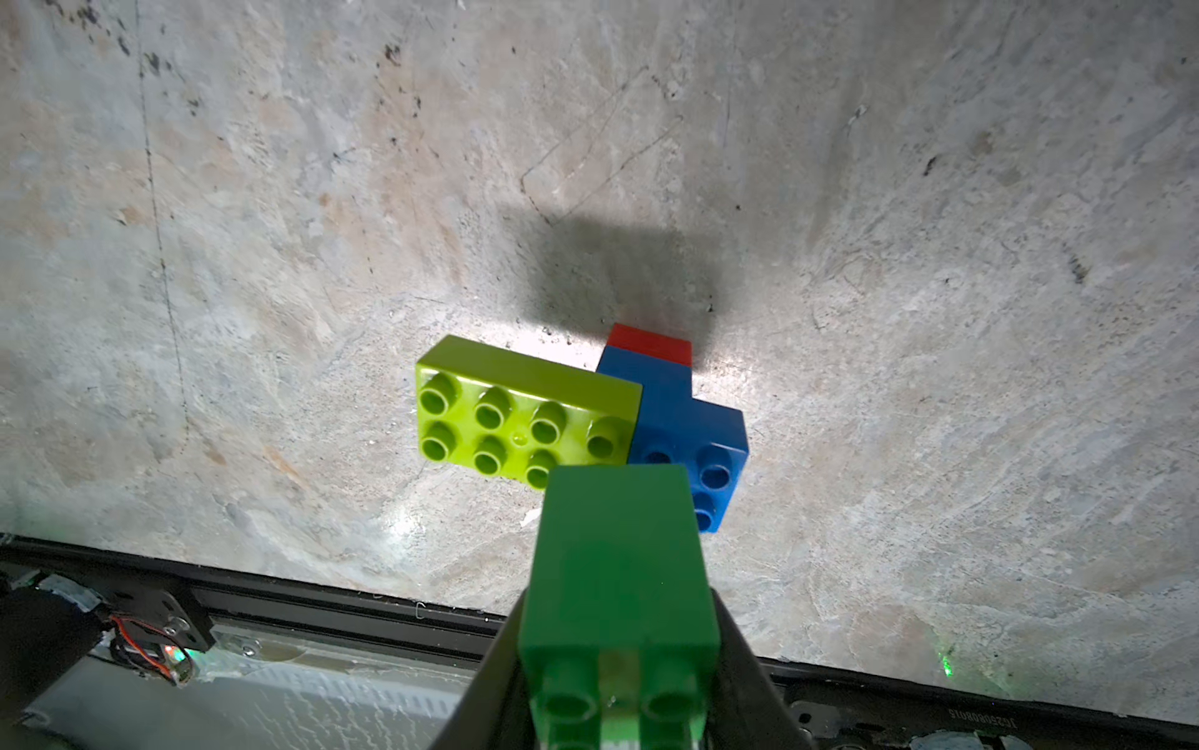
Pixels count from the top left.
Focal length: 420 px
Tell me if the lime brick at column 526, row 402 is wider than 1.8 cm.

yep

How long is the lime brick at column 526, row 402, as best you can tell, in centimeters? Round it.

6 cm

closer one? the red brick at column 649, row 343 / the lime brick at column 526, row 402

the lime brick

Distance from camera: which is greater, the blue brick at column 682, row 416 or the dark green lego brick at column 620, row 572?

the blue brick

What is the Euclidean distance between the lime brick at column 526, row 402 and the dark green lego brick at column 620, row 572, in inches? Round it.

2 in

